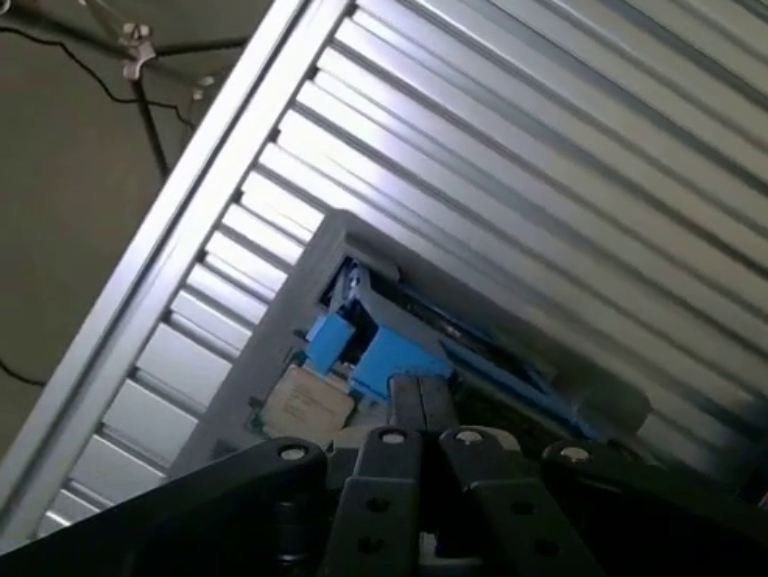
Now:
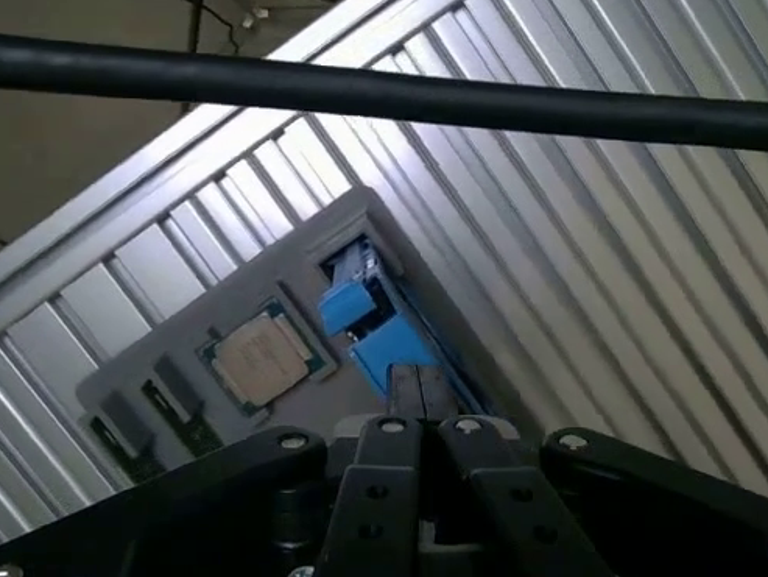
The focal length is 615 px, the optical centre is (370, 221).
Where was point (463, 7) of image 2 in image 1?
[358, 8]
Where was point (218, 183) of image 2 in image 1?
[203, 262]
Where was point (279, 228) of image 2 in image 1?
[275, 281]
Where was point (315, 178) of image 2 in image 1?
[290, 223]
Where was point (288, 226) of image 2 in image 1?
[283, 276]
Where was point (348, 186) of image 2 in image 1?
[321, 216]
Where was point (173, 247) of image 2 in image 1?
[187, 338]
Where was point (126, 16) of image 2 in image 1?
[88, 135]
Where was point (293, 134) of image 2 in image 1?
[253, 191]
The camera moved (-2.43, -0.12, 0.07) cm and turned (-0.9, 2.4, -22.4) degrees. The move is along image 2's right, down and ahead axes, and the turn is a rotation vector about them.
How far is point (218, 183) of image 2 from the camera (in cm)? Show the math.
Match in image 1: (203, 262)
Lens distortion: small
With the camera's turn undone = (203, 262) rotated by (0.9, -2.4, 22.4) degrees = (174, 180)
Shift in x = 174 − 218 = -44 px
Pixels from centre = 174 − 370 = -196 px
Depth = (focal length × move right − pixels from centre × move ahead) ÷ shift = (615 × (-2.43) − (-196) × 0.07) ÷ (-44) = (-1494.45 − (-13.72)) ÷ (-44) = -1480.73 ÷ (-44) = 33.7 cm
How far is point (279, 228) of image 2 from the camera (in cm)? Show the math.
Match in image 1: (275, 281)
Lens distortion: small
With the camera's turn undone = (275, 281) rotated by (0.9, -2.4, 22.4) degrees = (235, 226)
Shift in x = 235 − 279 = -44 px
Pixels from centre = 235 − 370 = -135 px
Depth = (focal length × move right − pixels from centre × move ahead) ÷ shift = (615 × (-2.43) − (-135) × 0.07) ÷ (-44) = (-1494.45 − (-9.45)) ÷ (-44) = -1485 ÷ (-44) = 33.8 cm
